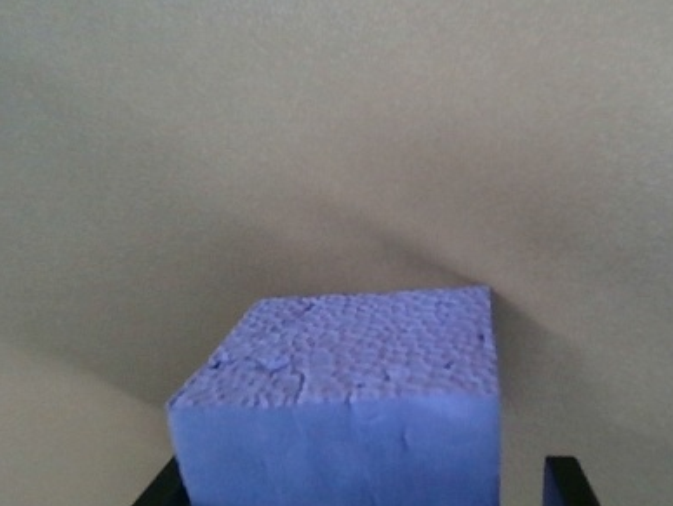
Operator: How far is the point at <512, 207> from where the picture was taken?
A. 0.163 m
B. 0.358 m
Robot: A.
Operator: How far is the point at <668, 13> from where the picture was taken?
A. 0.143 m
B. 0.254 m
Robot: A.
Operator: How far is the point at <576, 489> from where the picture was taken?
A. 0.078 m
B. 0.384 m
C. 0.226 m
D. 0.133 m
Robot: D.
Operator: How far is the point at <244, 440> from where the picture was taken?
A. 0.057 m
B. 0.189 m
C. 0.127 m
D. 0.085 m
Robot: C.
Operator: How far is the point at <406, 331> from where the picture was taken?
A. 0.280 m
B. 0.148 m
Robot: B.
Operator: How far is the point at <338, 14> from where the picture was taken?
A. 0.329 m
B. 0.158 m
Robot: B.
